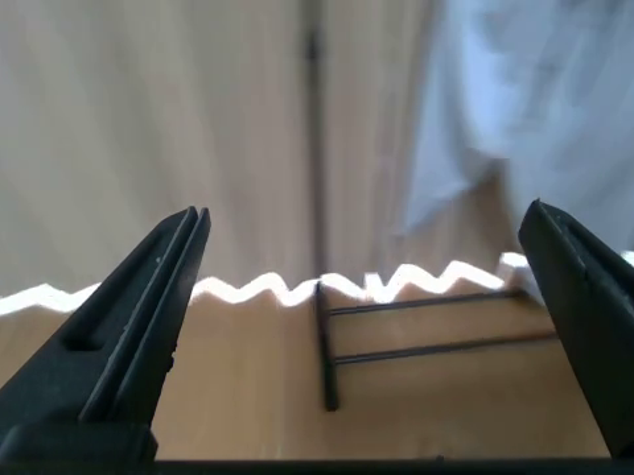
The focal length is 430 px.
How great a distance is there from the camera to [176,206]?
1.05 m

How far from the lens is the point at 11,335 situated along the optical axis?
4.064 ft

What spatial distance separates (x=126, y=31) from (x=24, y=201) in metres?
0.51

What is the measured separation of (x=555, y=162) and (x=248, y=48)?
59.5cm

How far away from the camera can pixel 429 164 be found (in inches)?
37.03

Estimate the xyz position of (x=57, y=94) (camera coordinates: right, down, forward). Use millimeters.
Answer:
(-490, -272, 825)

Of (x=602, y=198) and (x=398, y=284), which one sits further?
(x=398, y=284)

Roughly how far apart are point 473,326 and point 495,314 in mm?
81

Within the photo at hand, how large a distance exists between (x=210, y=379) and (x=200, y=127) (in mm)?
627

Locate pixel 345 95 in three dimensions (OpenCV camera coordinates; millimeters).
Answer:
(58, -289, 871)

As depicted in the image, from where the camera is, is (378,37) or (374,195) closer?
(378,37)

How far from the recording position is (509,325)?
3.816 ft

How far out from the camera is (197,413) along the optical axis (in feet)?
3.41

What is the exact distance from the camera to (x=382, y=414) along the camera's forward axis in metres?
1.01

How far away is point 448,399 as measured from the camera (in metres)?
1.03

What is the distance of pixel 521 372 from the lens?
3.496ft

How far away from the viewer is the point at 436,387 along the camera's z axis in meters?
1.05

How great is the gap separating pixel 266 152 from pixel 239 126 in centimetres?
8.4

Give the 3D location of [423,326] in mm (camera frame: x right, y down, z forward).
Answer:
(292, 243, 1173)

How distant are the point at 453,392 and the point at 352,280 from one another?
15.91 inches

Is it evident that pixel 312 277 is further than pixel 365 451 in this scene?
Yes
